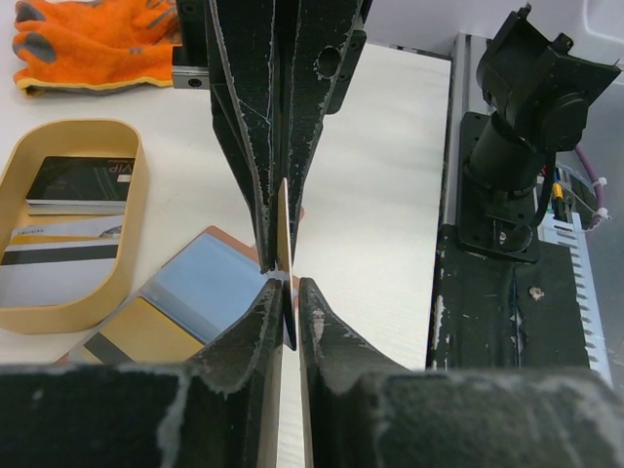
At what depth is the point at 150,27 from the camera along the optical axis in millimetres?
499

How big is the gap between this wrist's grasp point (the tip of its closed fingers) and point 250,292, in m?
0.17

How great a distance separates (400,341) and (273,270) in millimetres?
175

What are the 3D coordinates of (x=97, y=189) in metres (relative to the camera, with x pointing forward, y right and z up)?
(0.350, -0.182, 0.038)

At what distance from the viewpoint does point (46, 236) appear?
31.7 cm

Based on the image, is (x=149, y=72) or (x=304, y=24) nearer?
(x=304, y=24)

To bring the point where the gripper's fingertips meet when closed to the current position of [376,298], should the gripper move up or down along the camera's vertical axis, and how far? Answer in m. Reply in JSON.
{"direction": "down", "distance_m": 0.032}

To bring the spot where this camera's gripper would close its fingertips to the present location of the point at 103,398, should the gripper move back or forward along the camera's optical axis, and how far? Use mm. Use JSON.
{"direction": "back", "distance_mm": 118}

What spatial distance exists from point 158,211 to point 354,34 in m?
0.26

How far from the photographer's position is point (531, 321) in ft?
1.08

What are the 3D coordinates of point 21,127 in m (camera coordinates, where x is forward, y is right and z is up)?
(0.411, -0.293, 0.108)

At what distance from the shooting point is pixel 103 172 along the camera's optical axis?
14.32 inches

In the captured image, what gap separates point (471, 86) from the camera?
0.54 metres

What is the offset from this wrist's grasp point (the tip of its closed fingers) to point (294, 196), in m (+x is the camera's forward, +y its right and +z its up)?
(0.006, 0.001, 0.033)

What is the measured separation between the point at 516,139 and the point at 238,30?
305 millimetres

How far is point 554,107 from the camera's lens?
306 mm

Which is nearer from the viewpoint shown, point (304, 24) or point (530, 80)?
point (304, 24)

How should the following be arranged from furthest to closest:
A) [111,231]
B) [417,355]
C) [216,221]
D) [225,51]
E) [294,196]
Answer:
[216,221] → [111,231] → [417,355] → [294,196] → [225,51]

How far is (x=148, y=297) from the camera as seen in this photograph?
0.988 feet

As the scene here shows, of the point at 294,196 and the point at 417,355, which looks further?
the point at 417,355

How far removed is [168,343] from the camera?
28.0 centimetres

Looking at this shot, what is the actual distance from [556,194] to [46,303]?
0.46 meters

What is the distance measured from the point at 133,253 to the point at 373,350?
27.6cm

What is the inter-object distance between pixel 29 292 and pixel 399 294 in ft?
0.89

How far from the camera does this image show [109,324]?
0.932 feet

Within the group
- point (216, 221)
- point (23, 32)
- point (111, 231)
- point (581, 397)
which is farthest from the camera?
point (23, 32)

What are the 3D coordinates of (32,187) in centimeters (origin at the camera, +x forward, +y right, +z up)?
(34.4, -23.6, 3.9)
